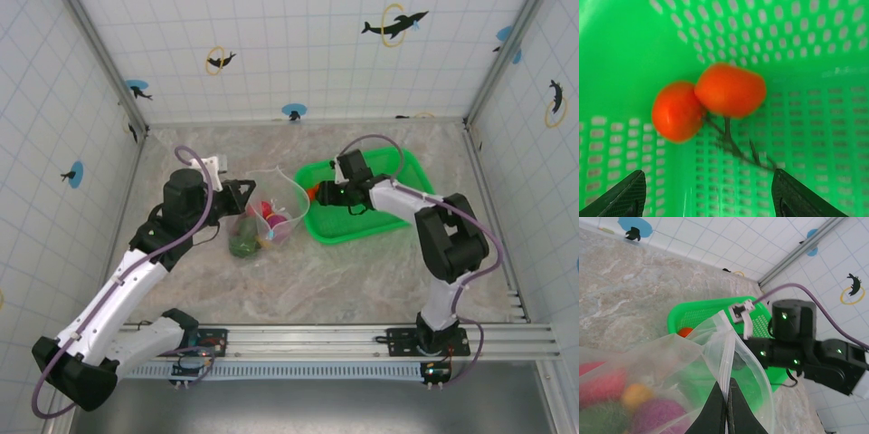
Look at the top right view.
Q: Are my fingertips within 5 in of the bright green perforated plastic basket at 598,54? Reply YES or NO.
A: YES.
